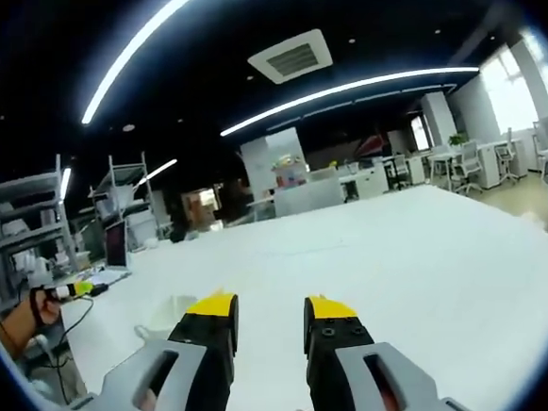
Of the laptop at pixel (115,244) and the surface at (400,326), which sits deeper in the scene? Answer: The laptop at pixel (115,244).
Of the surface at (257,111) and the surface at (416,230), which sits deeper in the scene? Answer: The surface at (257,111).
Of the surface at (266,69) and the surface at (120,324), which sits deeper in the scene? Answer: The surface at (266,69).
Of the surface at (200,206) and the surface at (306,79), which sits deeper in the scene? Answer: The surface at (200,206).
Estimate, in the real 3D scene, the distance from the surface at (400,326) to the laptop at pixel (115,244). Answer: Approximately 4 feet.
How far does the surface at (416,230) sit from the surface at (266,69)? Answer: Approximately 8 feet.
